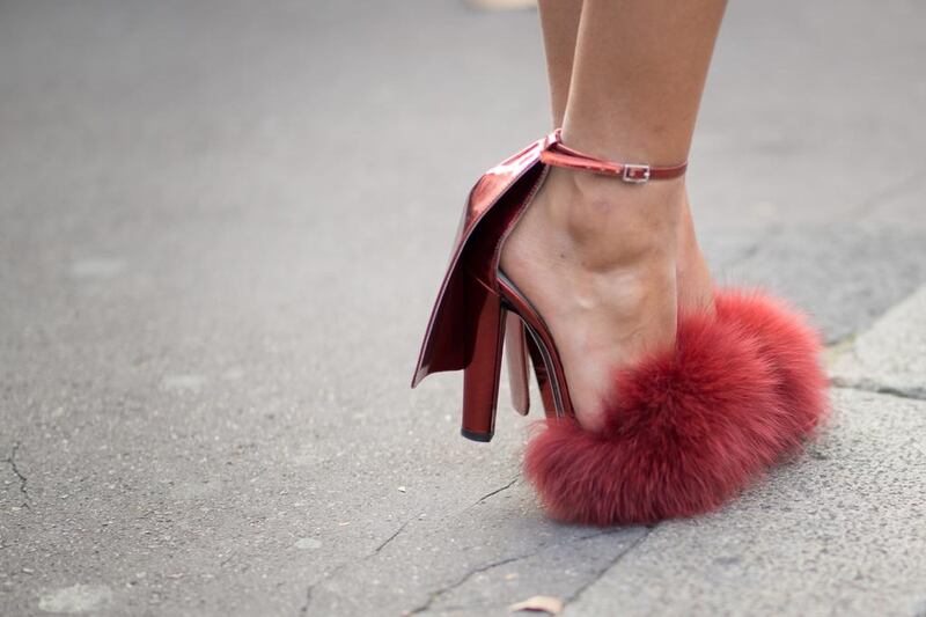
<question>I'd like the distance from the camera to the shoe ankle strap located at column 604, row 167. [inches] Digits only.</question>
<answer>39.2</answer>
